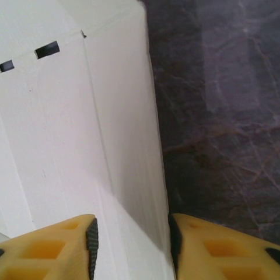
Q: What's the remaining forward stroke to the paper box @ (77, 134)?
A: The axial distance from the jaws to the paper box @ (77, 134) is 3.6 centimetres.
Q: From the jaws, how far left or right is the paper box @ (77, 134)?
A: Centering the tool tip on the paper box @ (77, 134) calls for a sideways translation of 2.8 centimetres to the left.
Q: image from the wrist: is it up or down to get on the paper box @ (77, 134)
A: In the gripper's camera frame, the direction toward the paper box @ (77, 134) is up.
